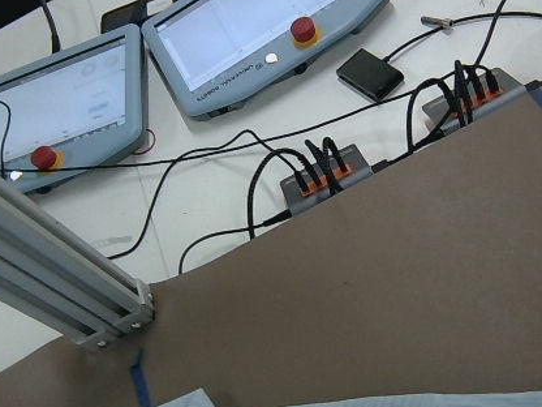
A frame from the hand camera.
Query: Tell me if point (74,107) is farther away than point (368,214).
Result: Yes
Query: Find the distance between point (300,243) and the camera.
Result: 50.4 cm
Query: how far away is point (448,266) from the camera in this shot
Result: 44.7 cm
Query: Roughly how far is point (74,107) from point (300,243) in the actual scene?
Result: 45.6 cm
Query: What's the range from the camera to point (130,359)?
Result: 50.3 cm
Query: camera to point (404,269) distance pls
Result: 45.9 cm
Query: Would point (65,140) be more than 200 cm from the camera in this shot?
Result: No
